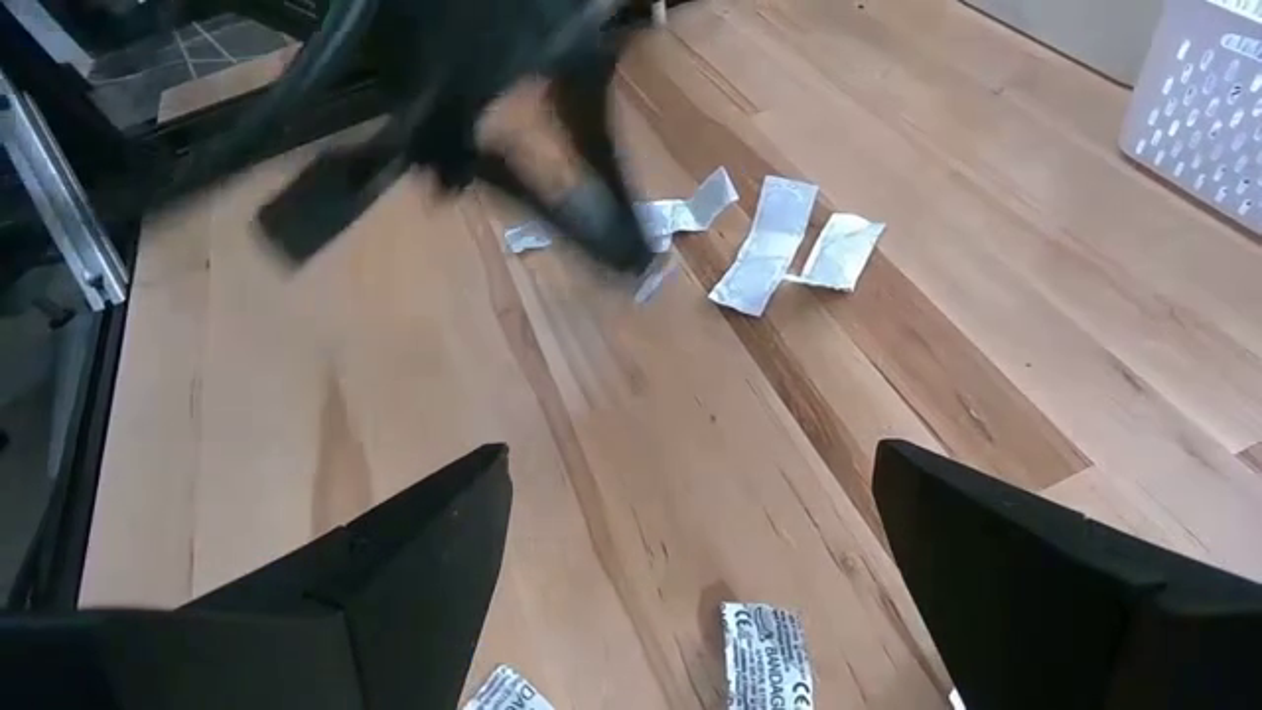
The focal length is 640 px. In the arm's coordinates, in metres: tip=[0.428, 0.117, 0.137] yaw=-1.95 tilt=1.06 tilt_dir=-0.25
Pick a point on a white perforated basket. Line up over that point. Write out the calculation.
White perforated basket: pixel (1193, 117)
Where the gripper would land: (770, 664)
Offset right in the picture ≈ 0.219 m
Offset up in the picture ≈ 0.213 m
Picture right, in the arm's axes = (cos(yaw), sin(yaw)) = (cos(-1.95), sin(-1.95)) = (-0.370, -0.929)
Picture up, in the arm's axes = (-sin(yaw), cos(yaw)) = (0.929, -0.370)
Move = offset right × picture right + offset up × picture up = 0.219 × (-0.370, -0.929) + 0.213 × (0.929, -0.370) = (0.117, -0.282) m
Target = tip + move = (0.428, 0.117) + (0.117, -0.282) = (0.545, -0.165) m
Length of the move = √(0.117² + (-0.282)²) = 0.305 m
Lined up to begin with (within 0.02 m)? 0.305 ≥ 0.02, so no
